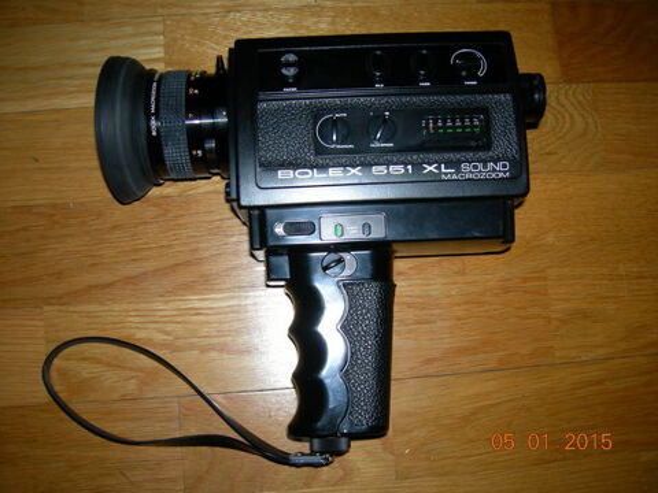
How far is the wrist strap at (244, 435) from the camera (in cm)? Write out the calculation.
Opposite edges: (68, 339), (325, 467)
Real size: about 17.4 cm
Size in pixels = sqrt((325 - 68)^2 + (467 - 339)^2) = 287 px
Focal length: about 680 px
Distance from the camera = focal length * real size / size in pixels = 680 * 17.4 / 287 = 41.2 cm
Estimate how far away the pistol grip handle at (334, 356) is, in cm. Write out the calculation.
Opposite edges: (340, 252), (341, 437)
Real size: about 11.0 cm
Size in pixels = sqrt((341 - 340)^2 + (437 - 252)^2) = 185 px
Distance from the camera = focal length * real size / size in pixels = 680 * 11.0 / 185 = 40.4 cm
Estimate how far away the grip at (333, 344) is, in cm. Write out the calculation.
Opposite edges: (339, 252), (341, 436)
Real size: about 11.0 cm
Size in pixels = sqrt((341 - 339)^2 + (436 - 252)^2) = 184 px
Distance from the camera = focal length * real size / size in pixels = 680 * 11.0 / 184 = 40.7 cm
